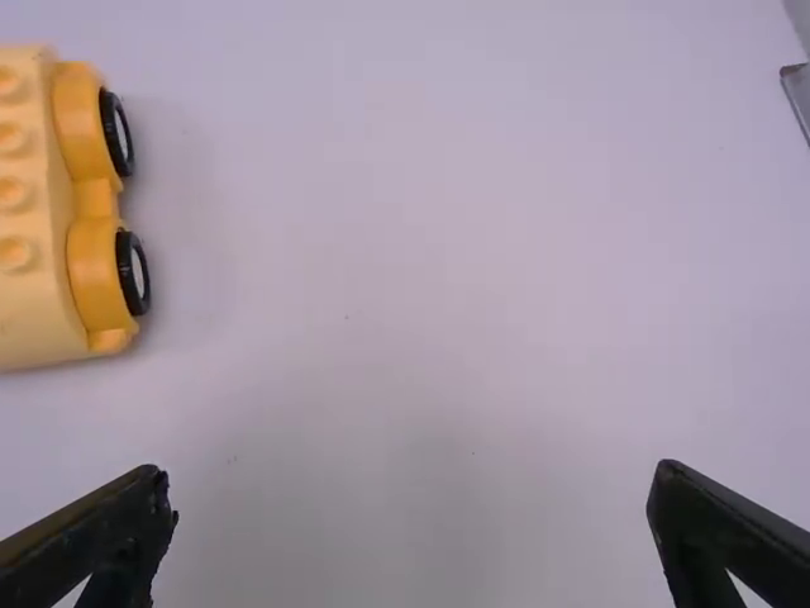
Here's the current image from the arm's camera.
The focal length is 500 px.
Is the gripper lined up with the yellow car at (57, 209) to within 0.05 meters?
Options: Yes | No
No
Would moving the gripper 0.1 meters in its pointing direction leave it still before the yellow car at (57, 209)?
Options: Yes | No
No
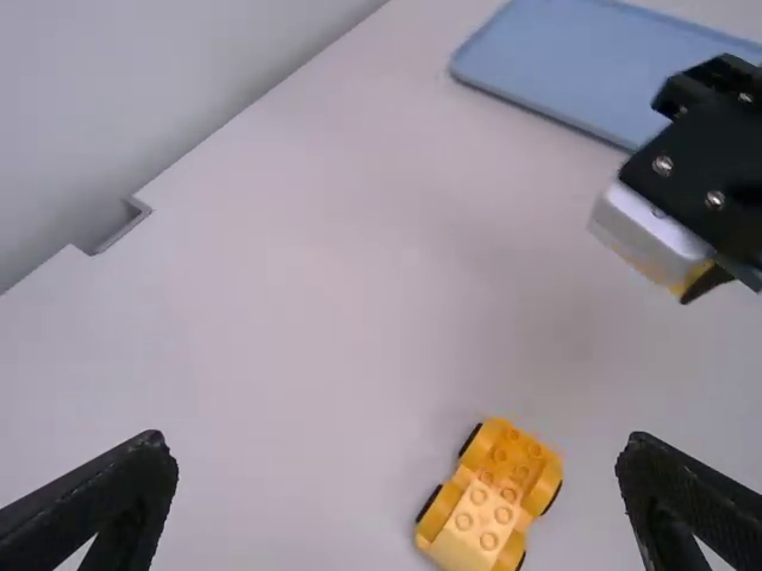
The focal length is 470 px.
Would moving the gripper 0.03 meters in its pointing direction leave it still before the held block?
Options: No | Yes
Yes
